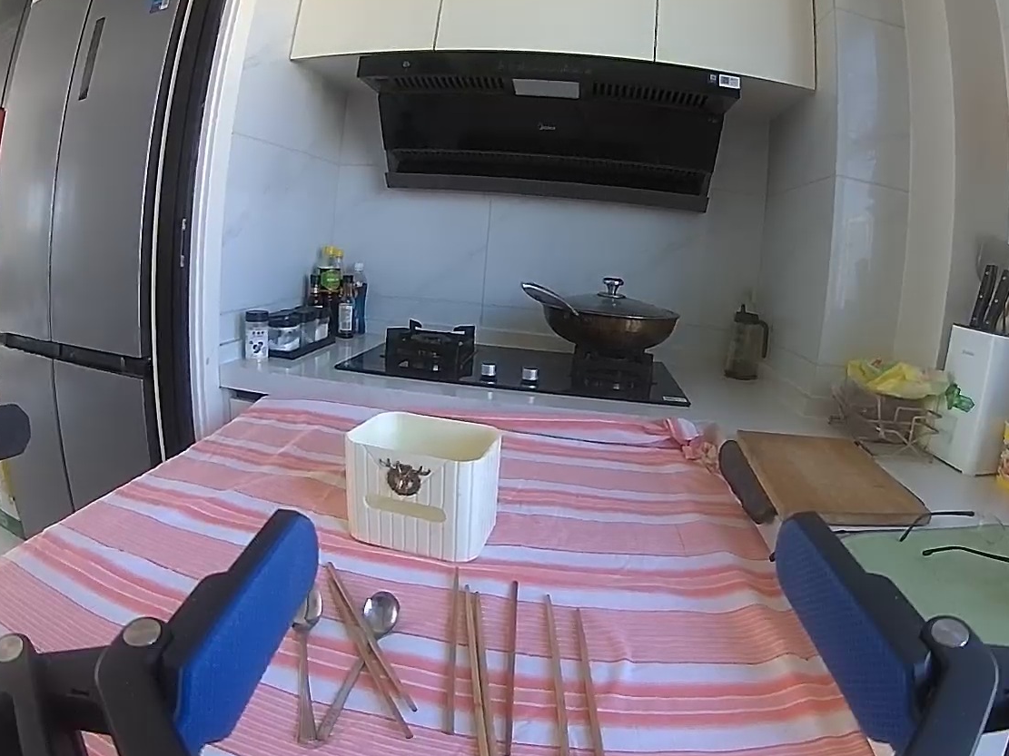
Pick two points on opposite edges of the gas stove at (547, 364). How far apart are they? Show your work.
Real span ≈ 69.1 cm
Endpoints: (382, 345), (675, 380)
Span in pixels = √((675 − 382)² + (380 − 345)²) = 295 px
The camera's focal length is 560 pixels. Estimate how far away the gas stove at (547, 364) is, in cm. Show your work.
Depth = focal length × real span / span in pixels = 560 × 69.1 / 295 = 131.2 cm
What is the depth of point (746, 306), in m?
1.44
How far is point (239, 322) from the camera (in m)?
1.13
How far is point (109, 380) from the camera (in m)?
1.03
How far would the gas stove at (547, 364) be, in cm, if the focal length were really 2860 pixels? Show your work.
Depth = focal length × real span / span in pixels = 2860 × 69.1 / 295 = 669.9 cm
